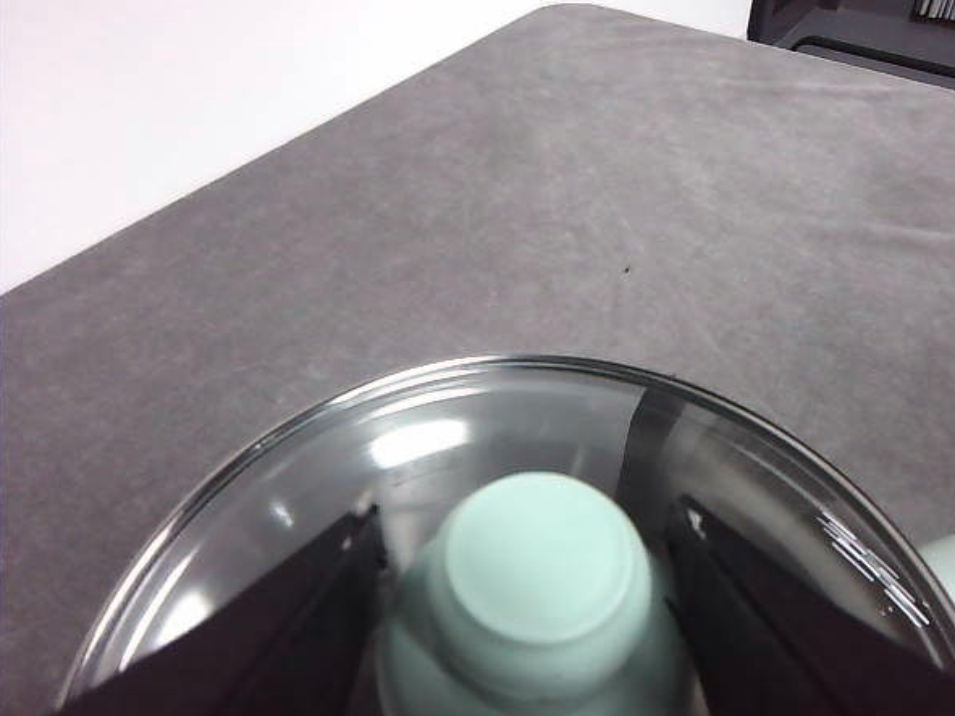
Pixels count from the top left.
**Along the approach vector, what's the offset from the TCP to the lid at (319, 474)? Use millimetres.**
Approx. 42 millimetres.

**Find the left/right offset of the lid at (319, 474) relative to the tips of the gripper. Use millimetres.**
Left: 48 millimetres.

